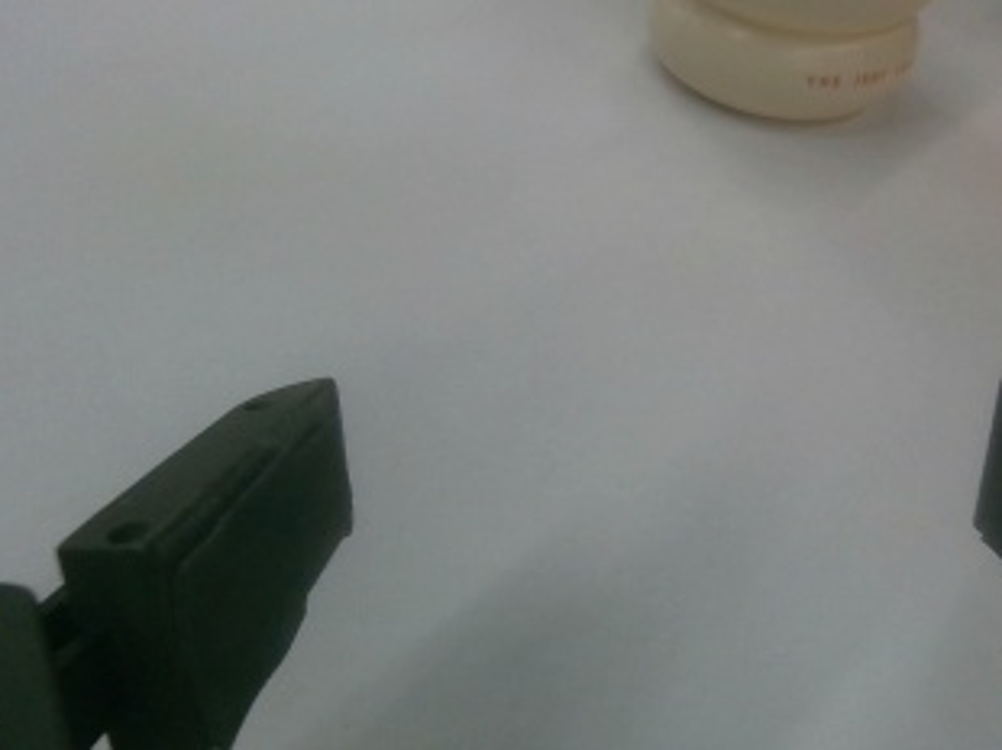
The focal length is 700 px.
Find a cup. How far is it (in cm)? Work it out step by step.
Pixel: (790, 46)
Opposite edges: (651, 46), (916, 46)
Span in pixels = 916 - 651 = 265 px
Real span ≈ 9.4 cm
Distance = focal length × real span / span in pixels = 700 × 9.4 / 265 = 24.8 cm
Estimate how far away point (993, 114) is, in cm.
27.4
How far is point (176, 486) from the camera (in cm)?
6.5
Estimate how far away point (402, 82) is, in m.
0.26
